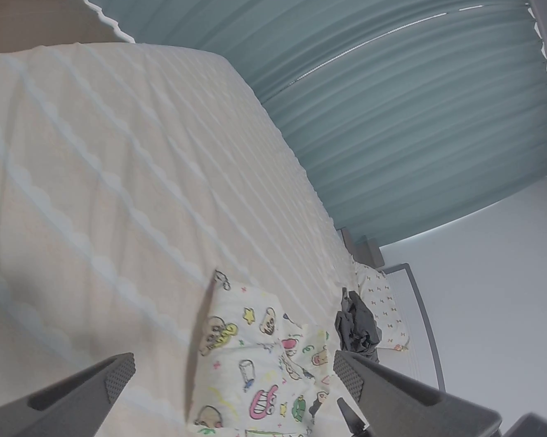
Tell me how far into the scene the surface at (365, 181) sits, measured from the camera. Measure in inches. 66.1
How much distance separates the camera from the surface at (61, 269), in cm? 11.3
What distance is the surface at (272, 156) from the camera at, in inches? 32.3
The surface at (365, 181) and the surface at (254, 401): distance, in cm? 174.5
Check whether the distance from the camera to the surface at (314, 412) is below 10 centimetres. No.
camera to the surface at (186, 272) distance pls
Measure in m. 0.235
